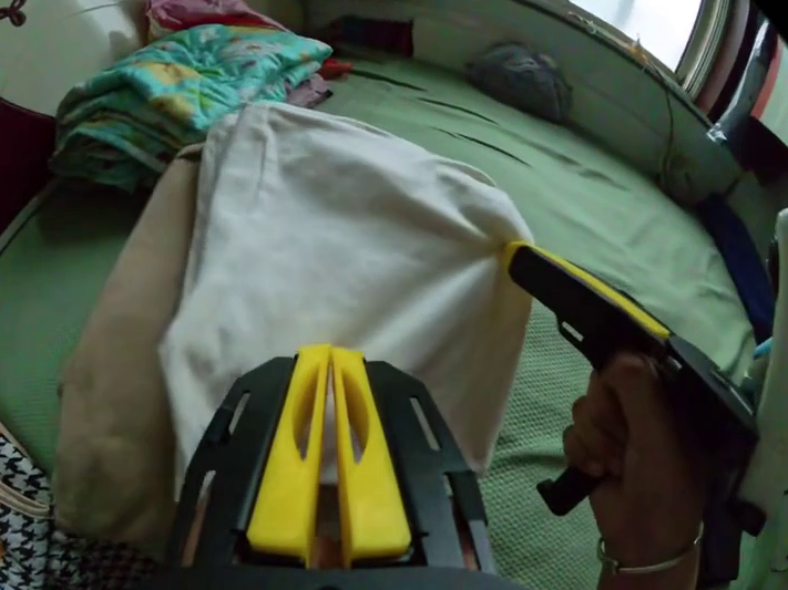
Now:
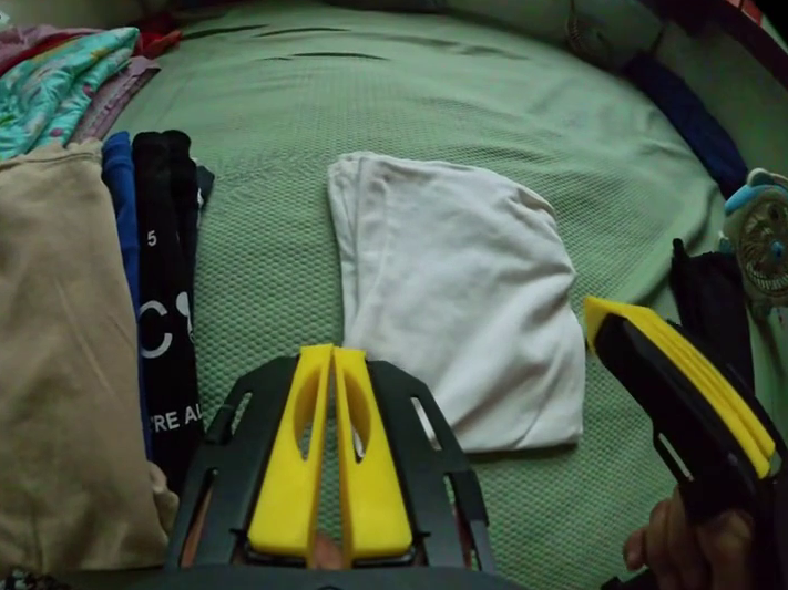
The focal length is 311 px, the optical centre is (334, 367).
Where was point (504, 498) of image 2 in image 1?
[586, 531]
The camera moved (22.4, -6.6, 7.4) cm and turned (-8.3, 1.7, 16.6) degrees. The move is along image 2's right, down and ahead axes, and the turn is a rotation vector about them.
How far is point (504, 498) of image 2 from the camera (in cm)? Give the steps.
Match in image 1: (586, 531)
Lens distortion: too large to triangulate
Estimated depth ≈ 29.2 cm
